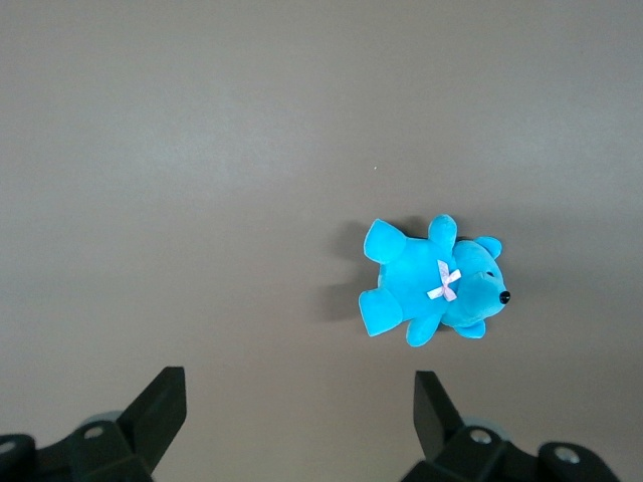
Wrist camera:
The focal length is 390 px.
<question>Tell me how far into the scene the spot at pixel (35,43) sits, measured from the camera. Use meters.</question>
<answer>0.513 meters.</answer>
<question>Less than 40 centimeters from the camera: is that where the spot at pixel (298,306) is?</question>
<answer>no</answer>
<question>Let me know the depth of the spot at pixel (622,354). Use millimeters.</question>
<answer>551 millimeters.</answer>
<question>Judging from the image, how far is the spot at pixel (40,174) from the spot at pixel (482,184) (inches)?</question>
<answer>24.0 inches or so.</answer>
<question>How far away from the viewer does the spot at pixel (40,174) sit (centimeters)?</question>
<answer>It's about 54.2 centimeters away.</answer>
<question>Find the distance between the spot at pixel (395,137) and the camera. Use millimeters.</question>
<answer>Its depth is about 514 millimeters.</answer>
